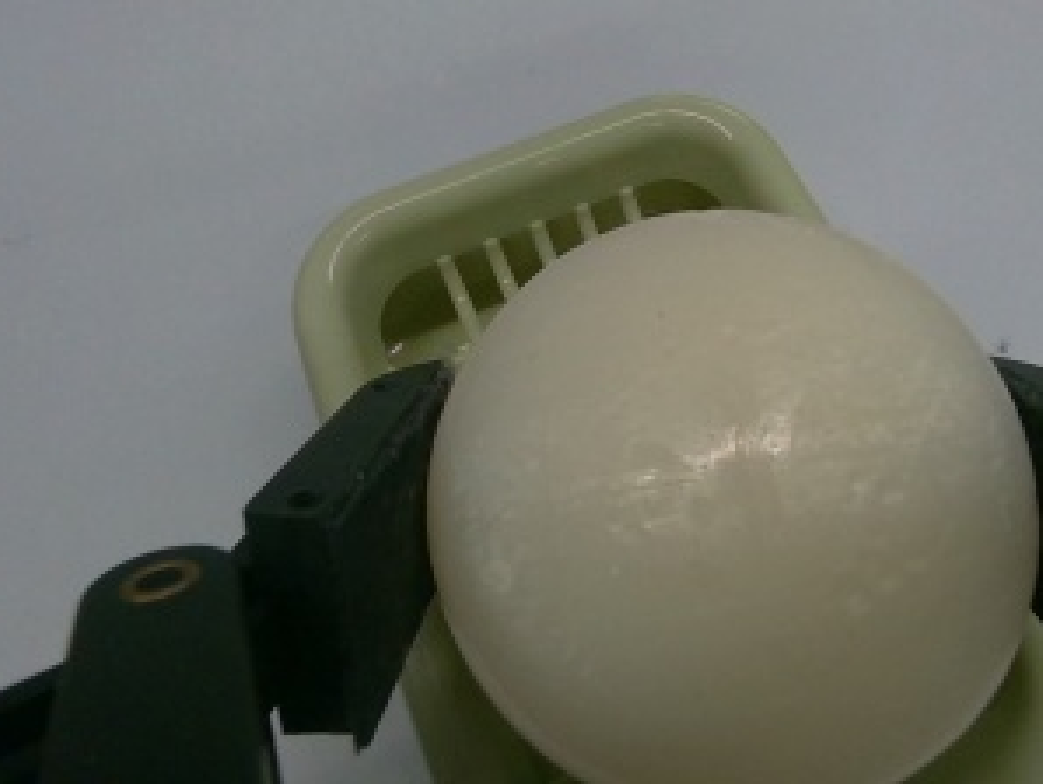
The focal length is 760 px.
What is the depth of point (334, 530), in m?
0.065
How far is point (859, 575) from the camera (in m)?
0.068
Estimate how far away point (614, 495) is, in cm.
6.9
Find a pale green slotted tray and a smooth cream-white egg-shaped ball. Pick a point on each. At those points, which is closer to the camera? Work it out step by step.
Pale green slotted tray: at (428, 253), depth ≈ 13.2 cm
Smooth cream-white egg-shaped ball: at (736, 512), depth ≈ 6.8 cm
Comparison: 6.8 < 13.2
Closer: smooth cream-white egg-shaped ball
